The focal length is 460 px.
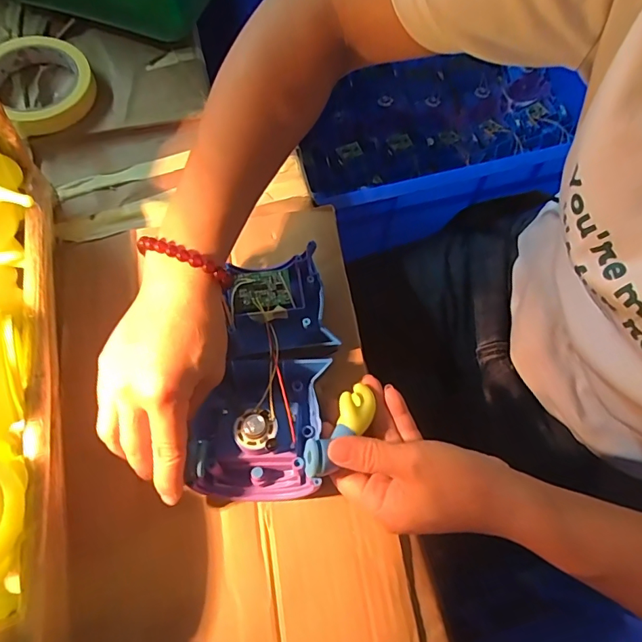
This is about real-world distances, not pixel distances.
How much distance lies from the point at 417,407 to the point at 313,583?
0.909 ft

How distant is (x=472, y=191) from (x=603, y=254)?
0.304 meters

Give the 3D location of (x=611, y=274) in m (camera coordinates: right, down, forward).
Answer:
(0.170, -0.027, 0.268)

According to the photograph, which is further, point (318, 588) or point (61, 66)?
point (61, 66)

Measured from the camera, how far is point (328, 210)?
0.388m

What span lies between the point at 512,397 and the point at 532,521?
19.9cm

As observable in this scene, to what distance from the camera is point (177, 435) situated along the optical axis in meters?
0.259

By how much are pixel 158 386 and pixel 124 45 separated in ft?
1.302

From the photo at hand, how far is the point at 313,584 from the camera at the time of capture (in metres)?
0.289

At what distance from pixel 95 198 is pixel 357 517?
0.341 meters

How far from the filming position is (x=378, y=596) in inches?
11.28

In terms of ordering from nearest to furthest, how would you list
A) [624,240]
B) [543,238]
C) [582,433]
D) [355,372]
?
[624,240]
[355,372]
[582,433]
[543,238]

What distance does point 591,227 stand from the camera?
10.59 inches

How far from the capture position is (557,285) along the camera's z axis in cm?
38.5

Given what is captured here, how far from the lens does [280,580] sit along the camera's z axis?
11.49 inches

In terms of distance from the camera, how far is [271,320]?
0.332 metres

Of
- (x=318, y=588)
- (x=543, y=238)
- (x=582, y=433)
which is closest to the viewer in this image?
(x=318, y=588)

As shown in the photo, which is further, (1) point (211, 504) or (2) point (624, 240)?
(1) point (211, 504)

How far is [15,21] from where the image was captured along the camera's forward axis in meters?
0.474

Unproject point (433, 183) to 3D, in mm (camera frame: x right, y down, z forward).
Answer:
(123, -151, 503)

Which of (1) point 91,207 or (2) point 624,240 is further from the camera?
(1) point 91,207

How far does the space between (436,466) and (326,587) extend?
0.365 ft

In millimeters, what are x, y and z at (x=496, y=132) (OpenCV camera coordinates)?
(322, -347, 844)
